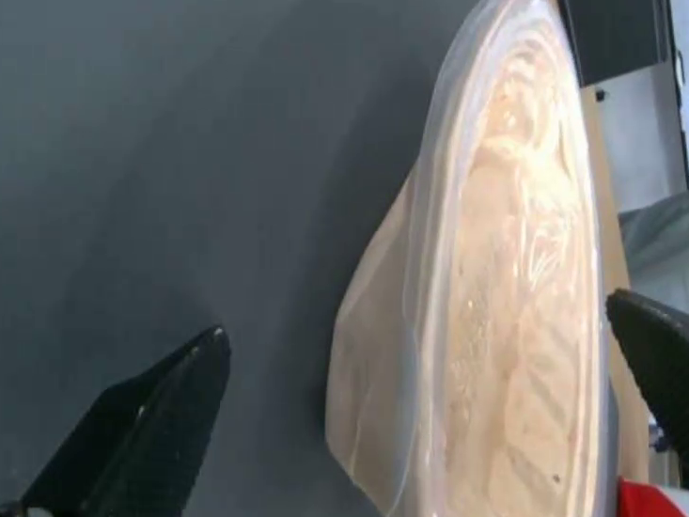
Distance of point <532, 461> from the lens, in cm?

17.5 cm.

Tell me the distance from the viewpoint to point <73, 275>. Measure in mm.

95 mm.

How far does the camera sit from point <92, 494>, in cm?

I'd say 7.0 cm.

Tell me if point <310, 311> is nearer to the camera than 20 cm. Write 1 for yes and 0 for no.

1

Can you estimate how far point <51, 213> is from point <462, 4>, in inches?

Best guess: 9.2 in.

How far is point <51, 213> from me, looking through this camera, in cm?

Roughly 9.3 cm.

